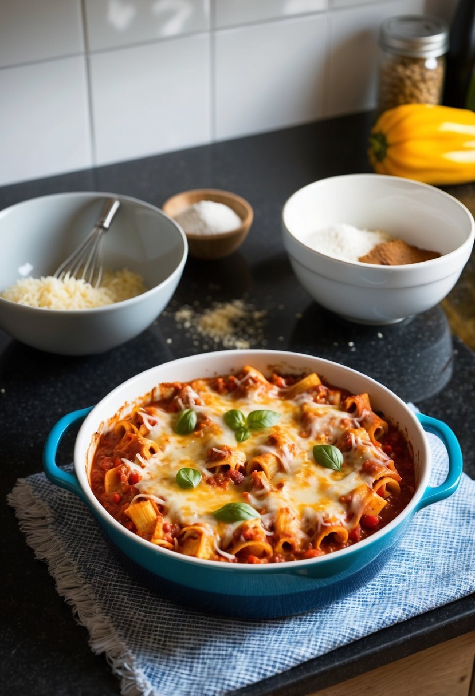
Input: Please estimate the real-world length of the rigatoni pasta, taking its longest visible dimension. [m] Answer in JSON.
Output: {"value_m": 0.26}
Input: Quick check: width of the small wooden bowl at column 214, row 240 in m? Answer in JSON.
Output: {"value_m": 0.09}
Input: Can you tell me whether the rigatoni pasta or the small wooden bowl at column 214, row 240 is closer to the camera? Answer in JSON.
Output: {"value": "rigatoni pasta"}
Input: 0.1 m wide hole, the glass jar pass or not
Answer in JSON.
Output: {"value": true}
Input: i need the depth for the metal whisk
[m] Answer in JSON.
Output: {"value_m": 1.33}
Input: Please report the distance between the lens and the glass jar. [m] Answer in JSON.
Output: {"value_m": 1.55}
